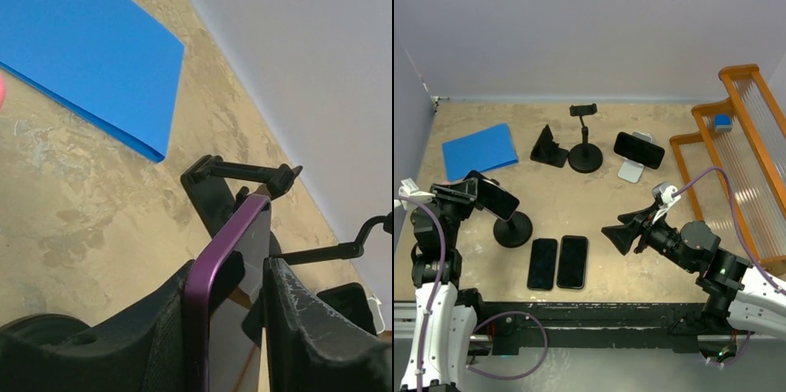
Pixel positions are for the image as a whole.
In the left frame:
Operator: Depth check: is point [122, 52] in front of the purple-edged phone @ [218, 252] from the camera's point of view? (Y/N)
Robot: N.
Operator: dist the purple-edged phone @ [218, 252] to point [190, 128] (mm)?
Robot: 382 mm.
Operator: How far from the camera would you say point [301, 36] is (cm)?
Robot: 54.8 cm.
